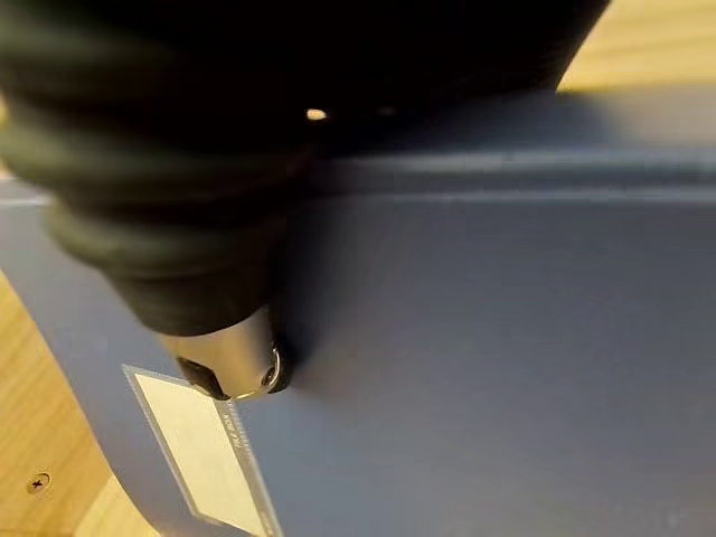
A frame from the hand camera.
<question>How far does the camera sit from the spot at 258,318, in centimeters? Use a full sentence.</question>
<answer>The spot at 258,318 appears at a camera distance of 8.5 centimeters.</answer>
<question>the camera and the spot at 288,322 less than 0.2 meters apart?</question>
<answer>yes</answer>
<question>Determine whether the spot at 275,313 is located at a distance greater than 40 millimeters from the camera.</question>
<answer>yes</answer>
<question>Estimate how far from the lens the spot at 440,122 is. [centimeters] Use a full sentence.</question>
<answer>Relative to the camera, the spot at 440,122 sits at a depth of 7.5 centimeters.</answer>
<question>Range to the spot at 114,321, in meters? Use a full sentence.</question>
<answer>In this image, the depth of the spot at 114,321 is roughly 0.127 meters.</answer>
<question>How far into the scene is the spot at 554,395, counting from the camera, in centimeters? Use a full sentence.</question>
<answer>From the viewpoint of this photo, the spot at 554,395 is 8.0 centimeters away.</answer>
